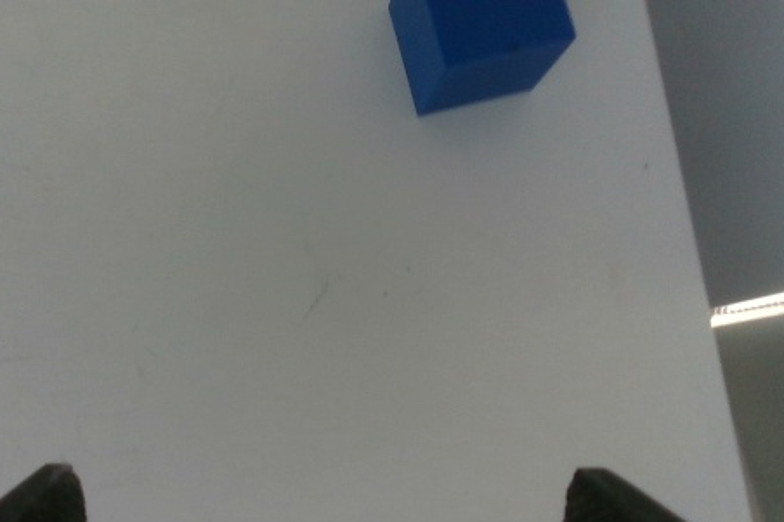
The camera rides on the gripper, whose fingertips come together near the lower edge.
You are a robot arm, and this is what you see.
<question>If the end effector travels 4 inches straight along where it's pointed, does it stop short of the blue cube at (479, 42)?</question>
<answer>yes</answer>
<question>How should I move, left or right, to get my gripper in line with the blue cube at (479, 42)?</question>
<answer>Right, I think.</answer>
